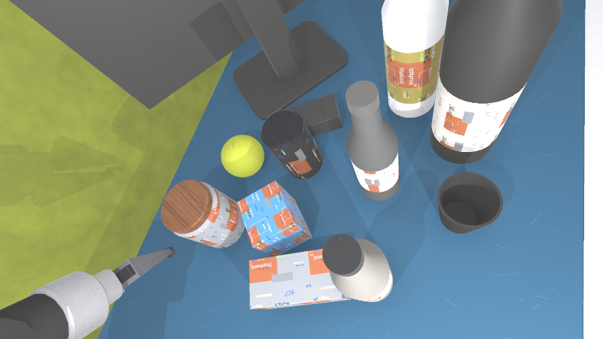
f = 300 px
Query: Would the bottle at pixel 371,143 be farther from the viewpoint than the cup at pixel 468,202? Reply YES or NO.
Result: NO
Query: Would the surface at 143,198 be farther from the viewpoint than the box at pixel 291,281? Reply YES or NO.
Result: YES
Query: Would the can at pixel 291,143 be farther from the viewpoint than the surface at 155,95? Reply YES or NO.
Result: NO
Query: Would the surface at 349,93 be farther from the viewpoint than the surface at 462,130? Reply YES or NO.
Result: NO
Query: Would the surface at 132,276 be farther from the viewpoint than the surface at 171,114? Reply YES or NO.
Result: NO
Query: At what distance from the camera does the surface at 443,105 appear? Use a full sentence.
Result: In this image, the depth of the surface at 443,105 is roughly 36.5 centimetres.
